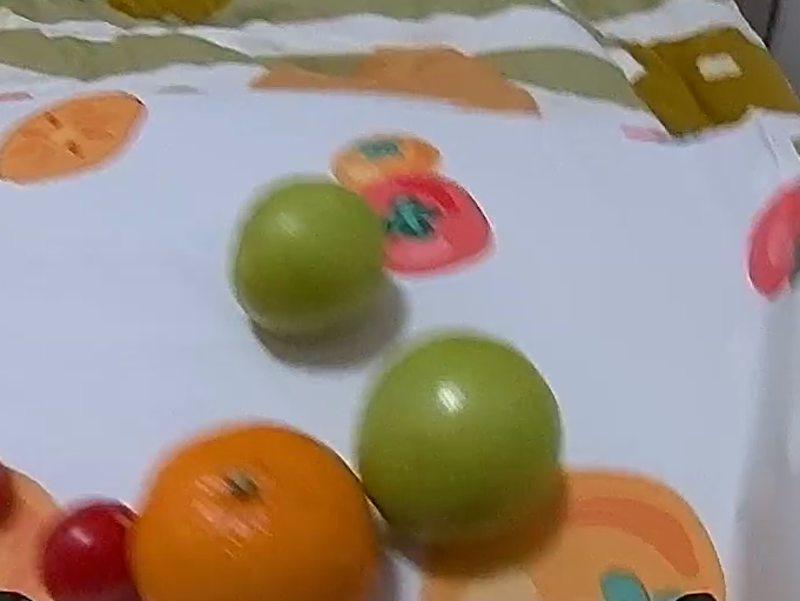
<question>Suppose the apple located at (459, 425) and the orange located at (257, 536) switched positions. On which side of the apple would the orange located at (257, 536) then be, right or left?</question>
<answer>right</answer>
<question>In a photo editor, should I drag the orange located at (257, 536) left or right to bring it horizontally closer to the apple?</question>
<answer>right</answer>
